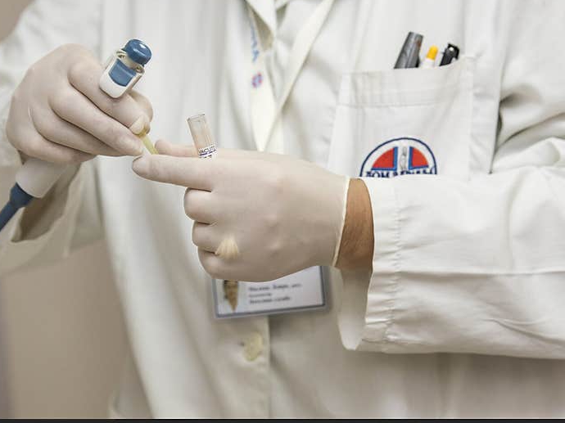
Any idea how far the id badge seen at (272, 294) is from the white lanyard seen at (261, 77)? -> 19.7 cm
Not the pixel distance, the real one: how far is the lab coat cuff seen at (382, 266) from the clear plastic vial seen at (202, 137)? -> 17.6 cm
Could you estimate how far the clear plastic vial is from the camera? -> 94.2 cm
